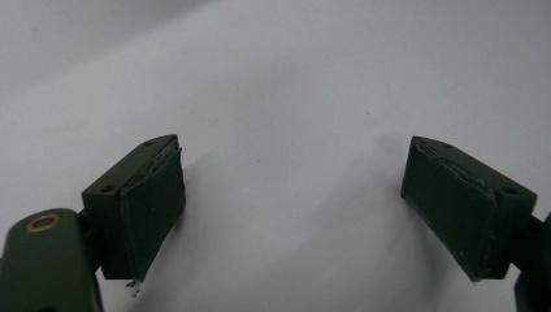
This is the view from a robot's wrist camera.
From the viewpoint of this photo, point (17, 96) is 12 cm away.
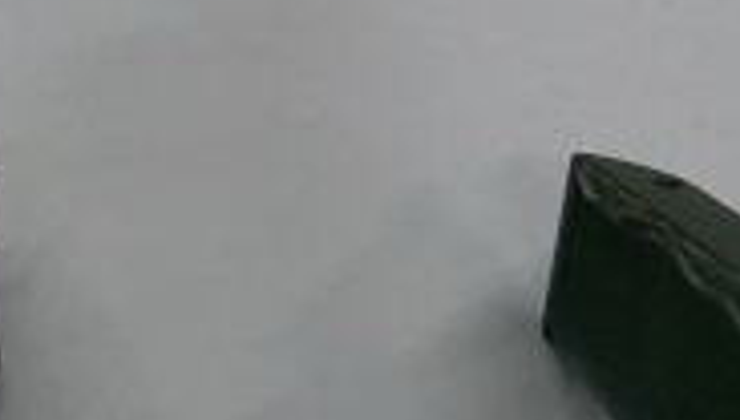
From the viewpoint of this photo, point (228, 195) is 11 cm away.
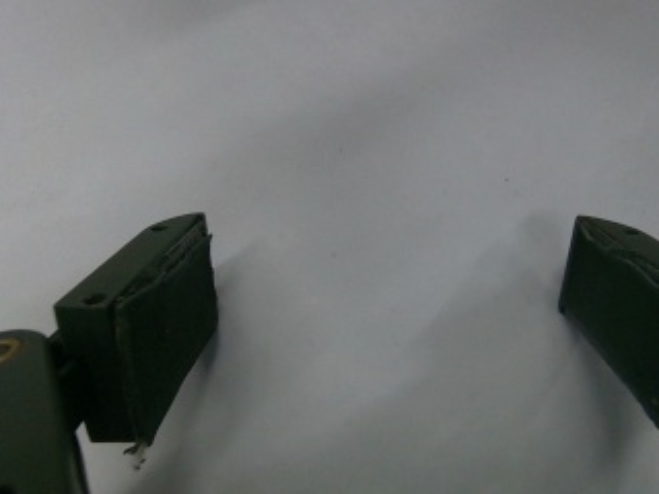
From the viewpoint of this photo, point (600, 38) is 14 cm away.
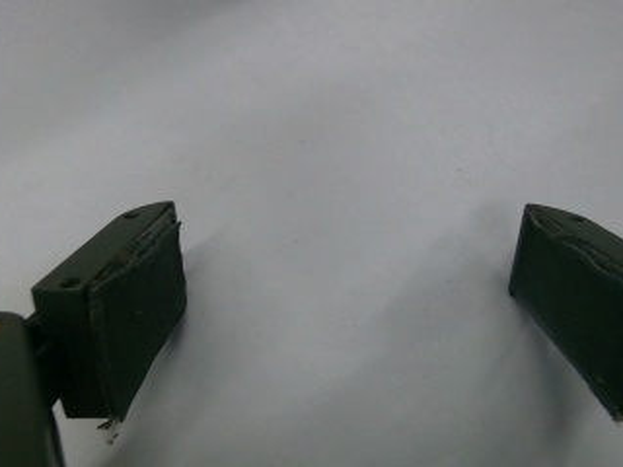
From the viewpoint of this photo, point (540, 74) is 13 cm away.
